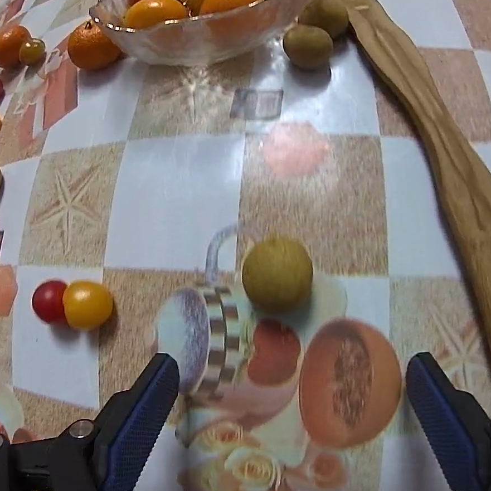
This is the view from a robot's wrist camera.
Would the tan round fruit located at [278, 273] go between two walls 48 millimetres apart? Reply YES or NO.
YES.
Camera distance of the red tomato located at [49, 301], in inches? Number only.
4.8
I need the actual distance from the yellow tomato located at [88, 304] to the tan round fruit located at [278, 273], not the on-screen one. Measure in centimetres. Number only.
7.9
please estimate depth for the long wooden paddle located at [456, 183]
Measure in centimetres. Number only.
13.0
